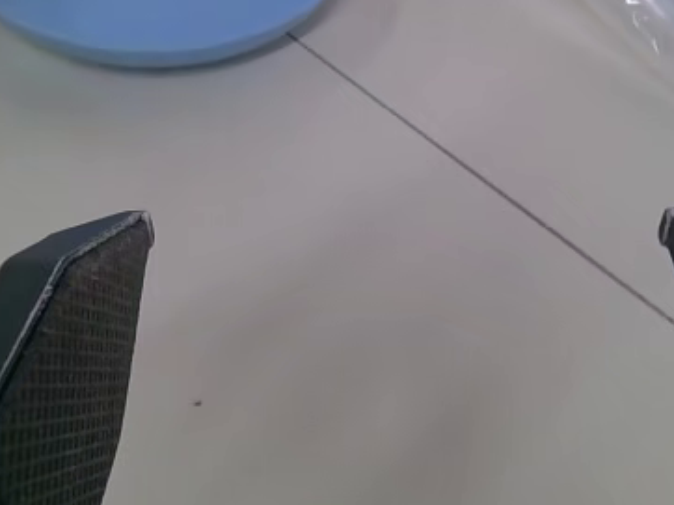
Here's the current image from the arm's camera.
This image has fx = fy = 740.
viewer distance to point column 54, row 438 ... 2.7 inches.
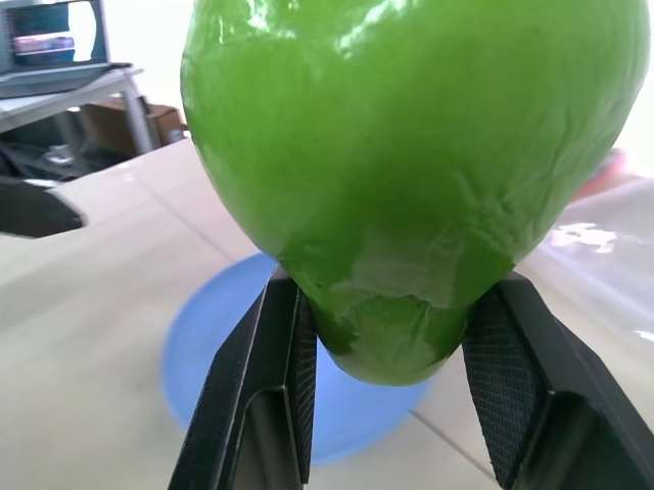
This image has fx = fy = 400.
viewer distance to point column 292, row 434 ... 2.5 inches.
